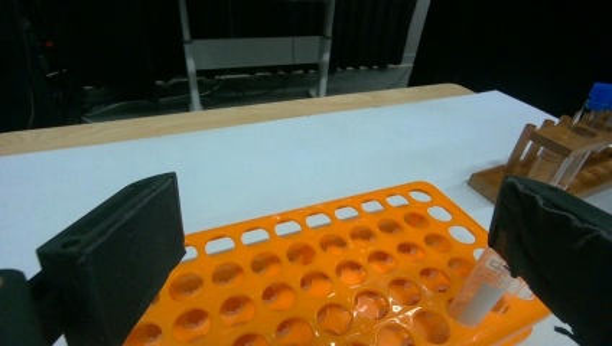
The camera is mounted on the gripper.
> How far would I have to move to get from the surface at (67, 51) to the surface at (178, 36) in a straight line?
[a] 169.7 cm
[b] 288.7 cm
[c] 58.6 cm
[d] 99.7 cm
[c] 58.6 cm
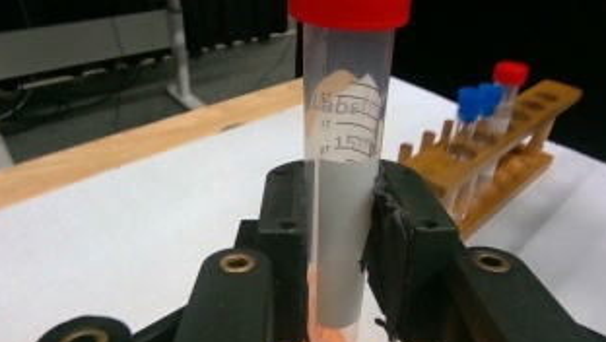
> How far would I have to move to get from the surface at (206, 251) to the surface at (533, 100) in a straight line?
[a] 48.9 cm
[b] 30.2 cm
[b] 30.2 cm
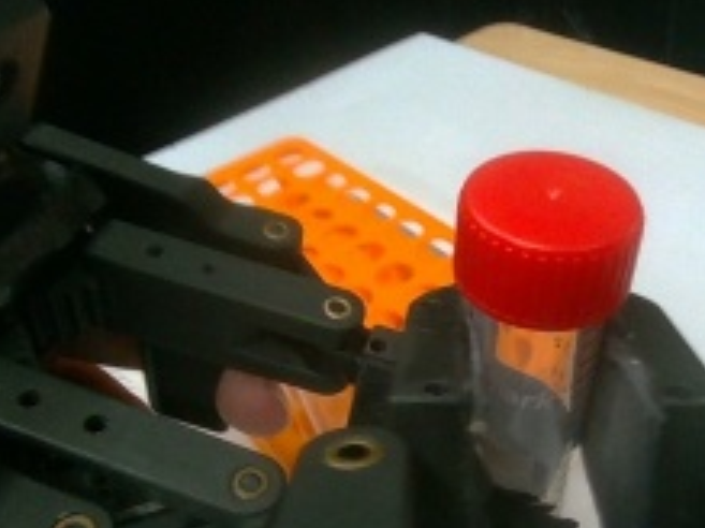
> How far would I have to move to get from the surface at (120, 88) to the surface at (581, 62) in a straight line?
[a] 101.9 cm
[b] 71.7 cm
[b] 71.7 cm
